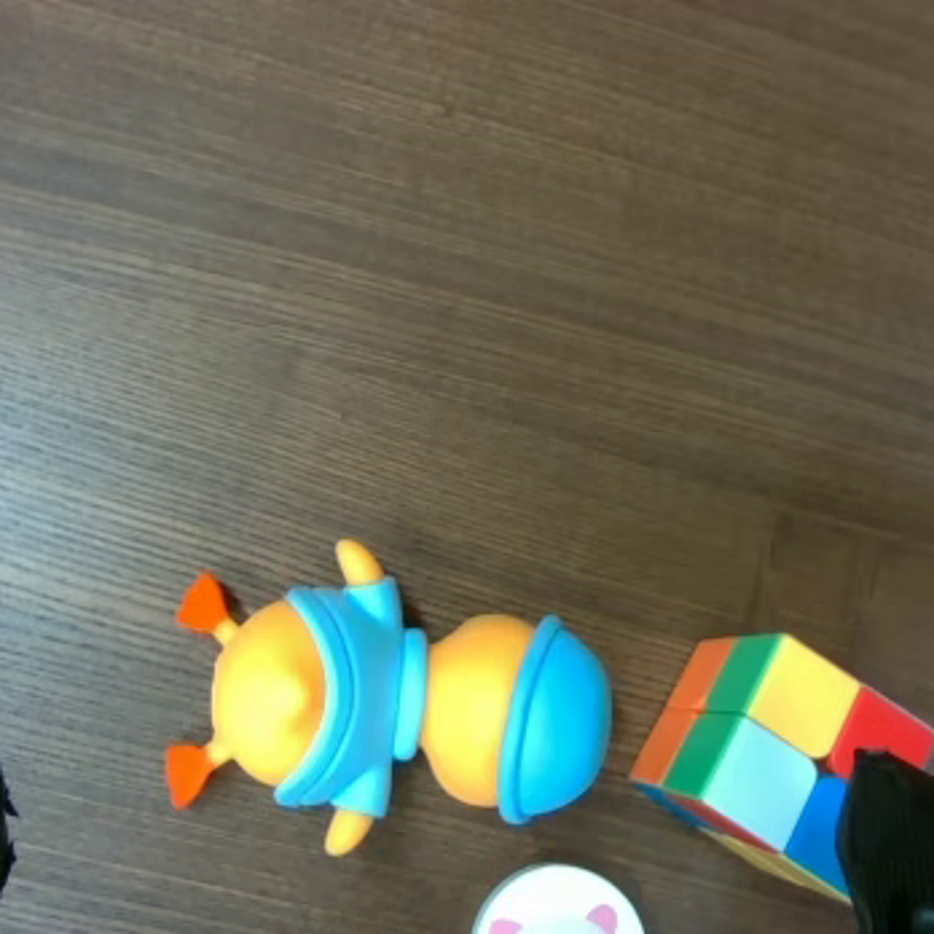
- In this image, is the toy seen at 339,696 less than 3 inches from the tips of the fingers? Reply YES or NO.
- NO
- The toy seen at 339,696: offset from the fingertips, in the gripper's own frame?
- left 0.8 inches, down 2.6 inches, forward 3.7 inches
